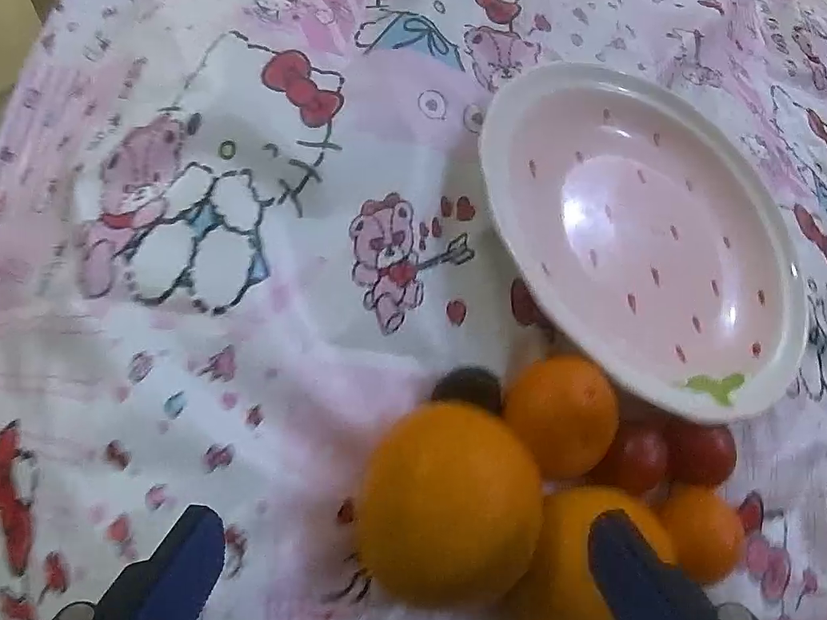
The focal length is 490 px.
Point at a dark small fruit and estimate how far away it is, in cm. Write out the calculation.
Position in the image: (474, 387)
Endpoints: (438, 380), (501, 394)
Span in the image = √((501 − 438)² + (394 − 380)²) = 65 px
Real span ≈ 2.3 cm
Distance = focal length × real span ÷ span in the image = 490 × 2.3 ÷ 65 = 17.3 cm
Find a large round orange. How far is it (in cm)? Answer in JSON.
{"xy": [452, 492], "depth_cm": 12.3}
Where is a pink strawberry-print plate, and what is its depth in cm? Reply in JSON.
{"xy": [634, 221], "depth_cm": 22.3}
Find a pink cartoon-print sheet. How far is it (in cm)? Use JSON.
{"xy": [234, 250], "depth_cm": 16.8}
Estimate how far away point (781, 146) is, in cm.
25.8
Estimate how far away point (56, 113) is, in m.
0.193
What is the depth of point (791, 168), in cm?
25.2
